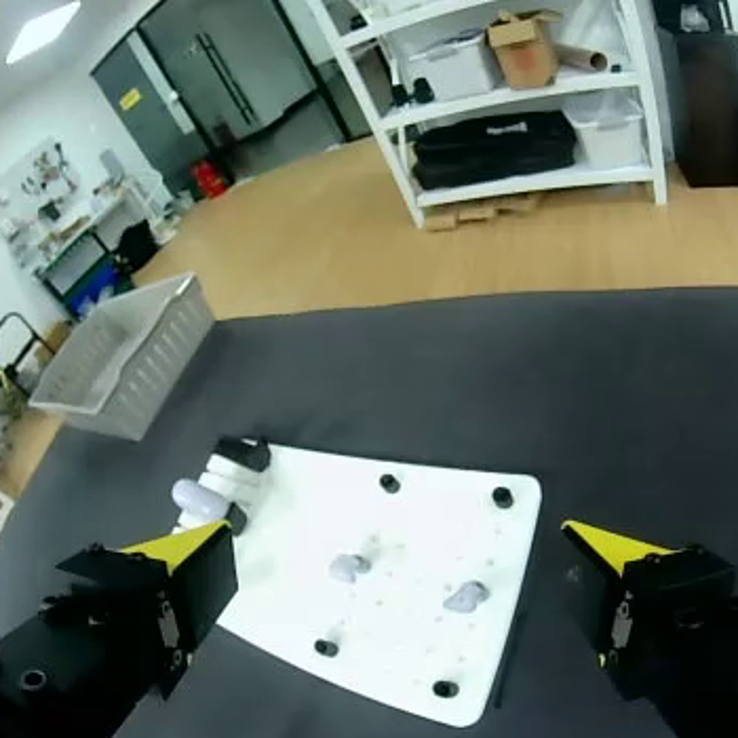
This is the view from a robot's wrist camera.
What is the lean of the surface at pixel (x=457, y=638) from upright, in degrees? 90 degrees
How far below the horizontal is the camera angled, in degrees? 40 degrees
